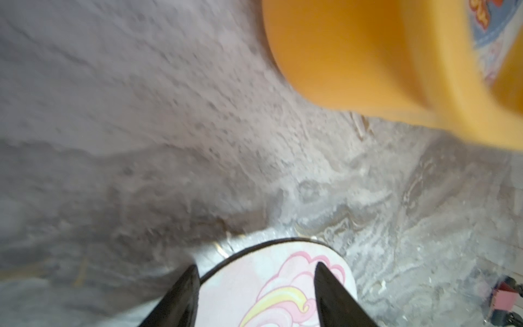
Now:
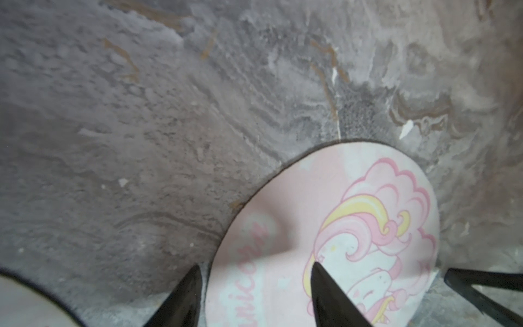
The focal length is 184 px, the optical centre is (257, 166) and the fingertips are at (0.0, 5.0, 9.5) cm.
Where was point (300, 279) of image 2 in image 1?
out of view
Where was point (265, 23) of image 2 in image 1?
[142, 228]
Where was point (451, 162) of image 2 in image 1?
[359, 248]
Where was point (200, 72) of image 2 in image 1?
[77, 296]
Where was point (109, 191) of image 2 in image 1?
out of view
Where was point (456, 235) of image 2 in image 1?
[375, 294]
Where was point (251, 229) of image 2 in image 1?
out of view
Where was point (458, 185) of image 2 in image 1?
[368, 260]
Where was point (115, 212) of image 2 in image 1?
out of view
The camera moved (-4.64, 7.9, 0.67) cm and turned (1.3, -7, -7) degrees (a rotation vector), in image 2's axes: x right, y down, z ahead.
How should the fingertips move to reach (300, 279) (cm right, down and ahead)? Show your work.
Same point in image 1: out of view, so can't triangulate
Depth ≈ 11.4 cm
Right of the camera ≈ 2.7 cm
Down from the camera ≈ 6.6 cm
Offset = (right, down, depth) - fingertips = (2.7, 6.6, 11.4) - (0.0, 5.0, 9.5) = (2.7, 1.6, 1.9) cm
Between the fingers? no
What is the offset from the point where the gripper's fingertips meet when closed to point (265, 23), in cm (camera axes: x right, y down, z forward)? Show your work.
Same point in image 1: (142, 228)
Lens distortion: small
Without the rotation = (142, 228) rotated by (-1.3, 7, 7) degrees = (164, 216)
Parallax in y = 216 - 23 = 193 px
Pixels from centre = 216 - 166 = 50 px
Depth = (focal length · move down - pixels from centre · move ahead) / parallax = (184 · 7.9 - 50 · 0.67) / 193 = (1453.6 - 33.5) / 193 = 1420.1 / 193 = 7.4 cm
Right of the camera ≈ 0.3 cm
Down from the camera ≈ -5.4 cm
Offset = (right, down, depth) - fingertips = (0.3, -5.4, 7.4) - (0.0, 5.0, 9.5) = (0.3, -10.4, -2.1) cm
Between the fingers? no
